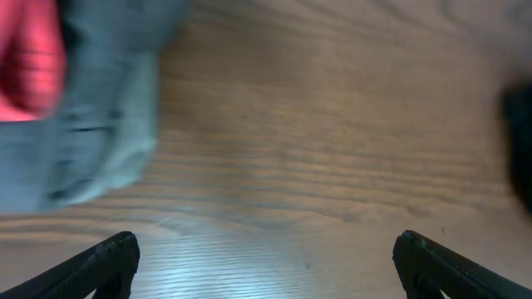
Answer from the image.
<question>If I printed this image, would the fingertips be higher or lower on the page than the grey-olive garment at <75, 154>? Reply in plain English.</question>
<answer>The fingertips are lower in the image.</answer>
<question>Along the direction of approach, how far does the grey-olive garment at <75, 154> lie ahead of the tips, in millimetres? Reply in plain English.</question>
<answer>Estimated 96 mm.</answer>
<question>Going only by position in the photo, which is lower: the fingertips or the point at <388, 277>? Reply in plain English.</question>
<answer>The point at <388, 277> is lower in the photo.</answer>
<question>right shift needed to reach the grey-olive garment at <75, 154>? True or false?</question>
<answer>false</answer>
